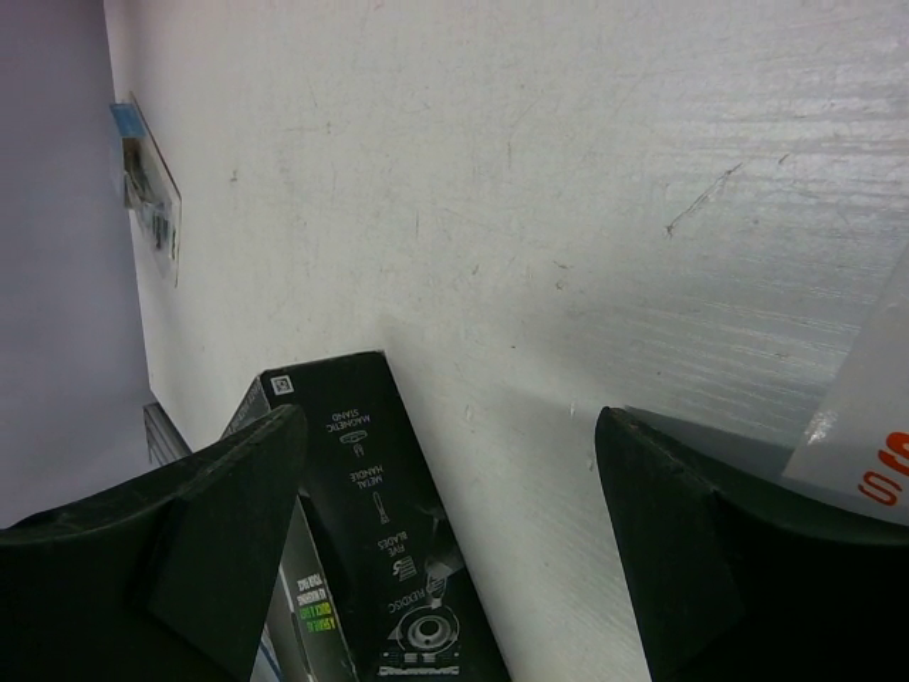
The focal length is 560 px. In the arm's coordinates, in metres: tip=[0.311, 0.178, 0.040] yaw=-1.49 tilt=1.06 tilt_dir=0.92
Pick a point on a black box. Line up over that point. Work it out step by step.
Black box: at (374, 603)
Spot straight below the gripper: (537, 383)
Offset right in the picture ~ -0.032 m
Offset up in the picture ~ -0.080 m
Picture right, in the arm's axes = (cos(yaw), sin(yaw)) = (cos(-1.49), sin(-1.49)) = (0.081, -0.997)
Picture up, in the arm's axes = (-sin(yaw), cos(yaw)) = (0.997, 0.081)
Move = offset right * picture right + offset up * picture up = -0.032 * (0.081, -0.997) + (-0.080) * (0.997, 0.081) = (-0.082, 0.025) m
Goal = tip + move = (0.311, 0.178) + (-0.082, 0.025) = (0.229, 0.203) m
Distance to move = sqrt((-0.082)**2 + 0.025**2) = 0.086 m
Lined up before moving (within 0.02 m)? 0.086 >= 0.02, so no
